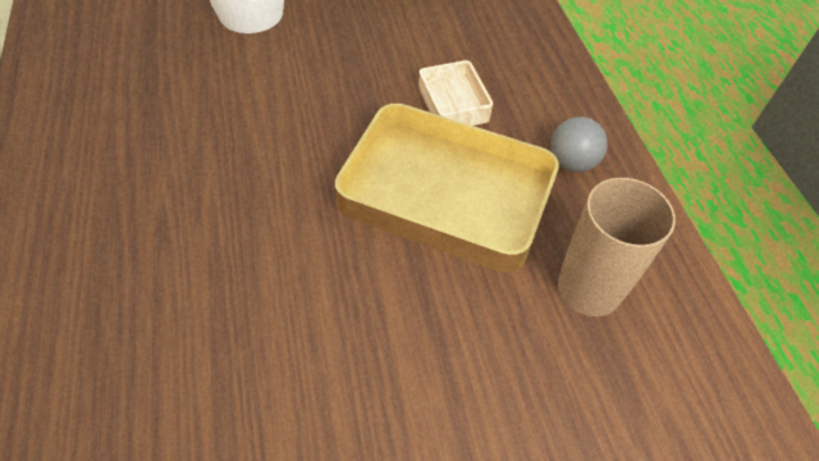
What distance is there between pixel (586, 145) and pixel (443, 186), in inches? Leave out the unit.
5.1
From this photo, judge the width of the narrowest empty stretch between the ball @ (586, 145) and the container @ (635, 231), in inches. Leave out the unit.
3.2
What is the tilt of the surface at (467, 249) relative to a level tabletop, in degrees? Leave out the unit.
90
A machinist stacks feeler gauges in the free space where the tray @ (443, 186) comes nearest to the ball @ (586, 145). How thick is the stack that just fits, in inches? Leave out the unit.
0.2
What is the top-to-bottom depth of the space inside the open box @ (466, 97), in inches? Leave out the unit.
0.7
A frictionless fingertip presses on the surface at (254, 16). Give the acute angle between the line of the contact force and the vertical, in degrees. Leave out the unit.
79
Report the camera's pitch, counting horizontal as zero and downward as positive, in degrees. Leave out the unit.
55
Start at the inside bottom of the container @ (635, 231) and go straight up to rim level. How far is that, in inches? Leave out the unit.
3.8
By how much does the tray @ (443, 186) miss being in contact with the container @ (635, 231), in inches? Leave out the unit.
1.1
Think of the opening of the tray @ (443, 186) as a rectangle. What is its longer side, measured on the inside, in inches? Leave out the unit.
6.5
